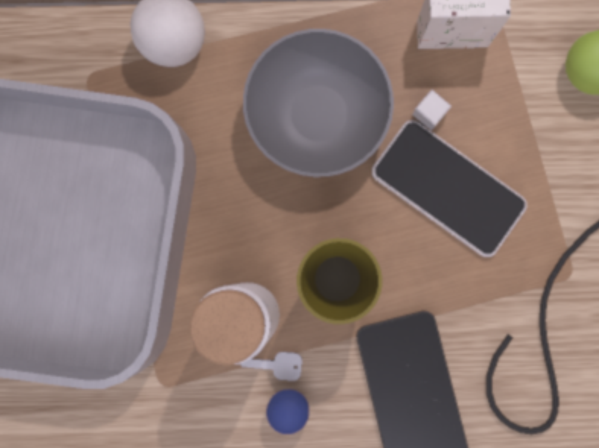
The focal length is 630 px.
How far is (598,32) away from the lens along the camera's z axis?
567 mm

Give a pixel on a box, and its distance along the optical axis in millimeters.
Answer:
[462,15], 538 millimeters

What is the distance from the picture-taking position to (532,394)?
591mm

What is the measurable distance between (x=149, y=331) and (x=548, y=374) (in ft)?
1.211

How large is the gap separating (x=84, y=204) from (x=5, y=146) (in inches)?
3.72

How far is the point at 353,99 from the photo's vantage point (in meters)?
0.612

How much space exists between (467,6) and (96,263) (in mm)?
412

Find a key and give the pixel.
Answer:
[280, 365]

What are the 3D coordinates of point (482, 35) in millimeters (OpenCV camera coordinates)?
(172, -177, 583)

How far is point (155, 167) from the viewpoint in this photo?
0.618m

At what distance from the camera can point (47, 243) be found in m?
0.617

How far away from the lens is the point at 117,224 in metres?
0.616

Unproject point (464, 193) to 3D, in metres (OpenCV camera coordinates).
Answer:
(0.158, -0.029, 0.598)

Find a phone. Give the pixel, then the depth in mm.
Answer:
[414, 403], 587 mm

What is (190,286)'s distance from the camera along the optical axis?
61.2 cm

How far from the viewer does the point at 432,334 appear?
0.590 m
